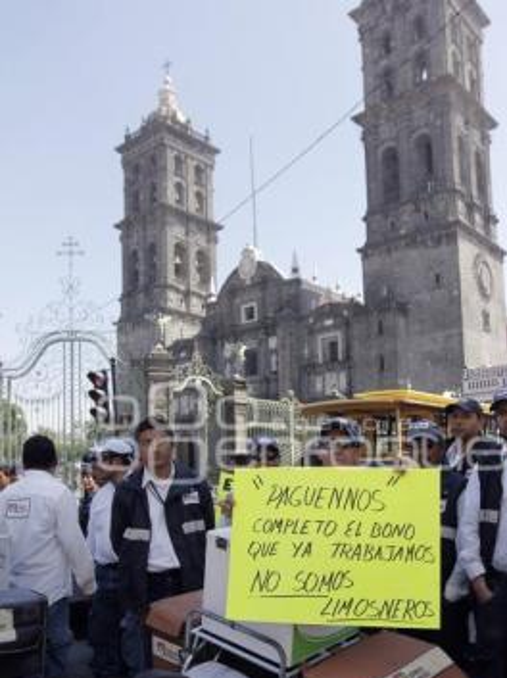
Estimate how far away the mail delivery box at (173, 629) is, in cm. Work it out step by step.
Endpoints: (181, 594), (172, 670)
True size ≈ 35.1 cm
Size in pixels = √((181 - 172)² + (670 - 594)²) = 77 px
Focal length ≈ 670 px
Distance = focal length × true size / size in pixels = 670 × 35.1 / 77 = 305.4 cm
